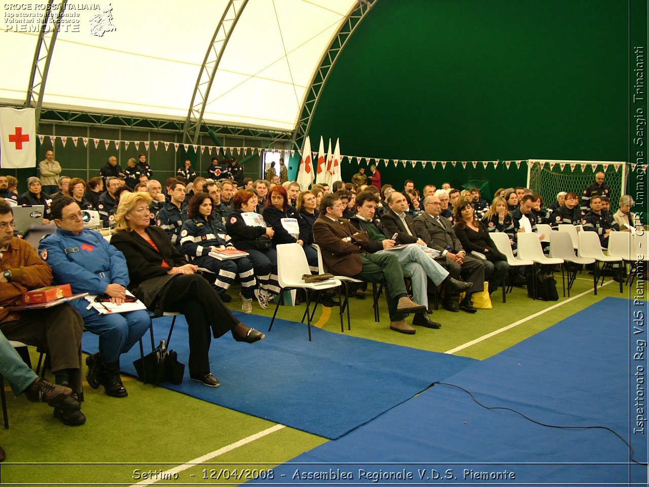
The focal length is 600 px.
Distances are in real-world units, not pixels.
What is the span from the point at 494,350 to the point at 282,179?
44.7ft

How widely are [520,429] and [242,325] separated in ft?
5.85

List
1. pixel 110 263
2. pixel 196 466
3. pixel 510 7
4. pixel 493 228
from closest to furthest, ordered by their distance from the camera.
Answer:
pixel 196 466 < pixel 110 263 < pixel 493 228 < pixel 510 7

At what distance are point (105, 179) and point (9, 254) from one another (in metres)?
10.7

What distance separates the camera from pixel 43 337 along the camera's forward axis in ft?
10.8

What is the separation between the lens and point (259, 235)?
6.34 meters

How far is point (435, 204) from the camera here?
6.62 m

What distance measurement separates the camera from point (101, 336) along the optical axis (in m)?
3.57

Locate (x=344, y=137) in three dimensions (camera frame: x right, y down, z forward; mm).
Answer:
(650, -3429, 19578)

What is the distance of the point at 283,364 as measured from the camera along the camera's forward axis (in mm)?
4367

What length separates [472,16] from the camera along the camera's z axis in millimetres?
16391

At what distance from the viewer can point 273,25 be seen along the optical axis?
1584 cm

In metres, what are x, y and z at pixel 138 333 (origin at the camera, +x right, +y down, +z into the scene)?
(-1.14, 0.55, 3.70)

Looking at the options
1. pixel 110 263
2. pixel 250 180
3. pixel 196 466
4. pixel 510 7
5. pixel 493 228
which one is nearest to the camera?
pixel 196 466

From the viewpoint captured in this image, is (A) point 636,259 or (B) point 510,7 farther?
(B) point 510,7

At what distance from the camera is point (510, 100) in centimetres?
1606

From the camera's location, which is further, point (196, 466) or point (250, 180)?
point (250, 180)

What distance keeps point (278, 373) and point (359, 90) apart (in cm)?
1585

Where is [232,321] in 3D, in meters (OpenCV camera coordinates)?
(-0.58, 0.50, 3.85)

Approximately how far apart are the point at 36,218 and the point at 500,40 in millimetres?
14295

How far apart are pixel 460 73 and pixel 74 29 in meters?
9.94

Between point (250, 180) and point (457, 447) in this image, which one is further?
point (250, 180)

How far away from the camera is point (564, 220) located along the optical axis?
927 centimetres
